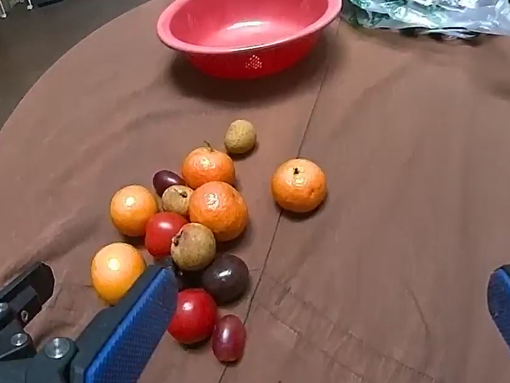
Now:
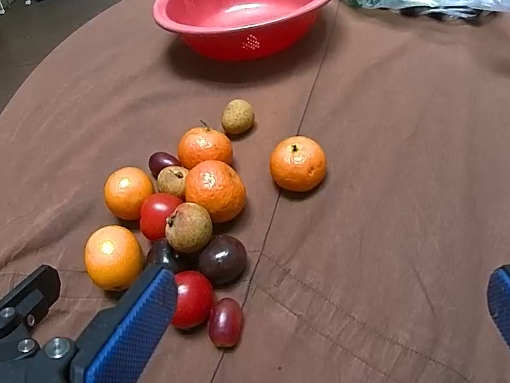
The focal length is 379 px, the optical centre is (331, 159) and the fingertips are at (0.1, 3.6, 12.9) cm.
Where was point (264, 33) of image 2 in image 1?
[267, 53]
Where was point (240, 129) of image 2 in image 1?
[242, 149]
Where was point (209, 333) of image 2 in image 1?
[212, 348]
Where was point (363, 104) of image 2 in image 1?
[363, 125]
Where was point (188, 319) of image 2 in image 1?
[191, 335]
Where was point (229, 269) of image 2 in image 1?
[232, 287]
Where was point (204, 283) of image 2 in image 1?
[208, 301]
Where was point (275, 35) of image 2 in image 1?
[277, 56]
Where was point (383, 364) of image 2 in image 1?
[378, 380]
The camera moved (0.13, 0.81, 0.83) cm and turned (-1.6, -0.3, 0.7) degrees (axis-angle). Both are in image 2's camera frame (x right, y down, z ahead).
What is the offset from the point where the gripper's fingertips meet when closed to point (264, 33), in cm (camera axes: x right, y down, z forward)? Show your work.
In image 1: (267, 53)
Lens distortion: small
Without the rotation = (267, 53) rotated by (1.6, 0.3, -0.7) degrees = (267, 42)
Disparity in y = 42 - 33 = 9 px, too small to triangulate
Estimated depth ~ 31.4 cm
Right of the camera ~ -5.8 cm
Down from the camera ~ -11.0 cm
From the fingertips = (right, down, depth) - fingertips = (-5.8, -11.0, 31.4) - (0.1, 3.6, 12.9) = (-5.9, -14.6, 18.5) cm
Is that point where the fingertips would close? no
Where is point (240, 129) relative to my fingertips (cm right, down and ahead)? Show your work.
In image 1: (242, 149)
Lens distortion: too large to triangulate
Estimated depth ~ 28.0 cm
Right of the camera ~ -6.9 cm
Down from the camera ~ -2.3 cm
From the fingertips = (right, down, depth) - fingertips = (-6.9, -2.3, 28.0) - (0.1, 3.6, 12.9) = (-7.0, -5.9, 15.1) cm
Is that point where the fingertips would close? no
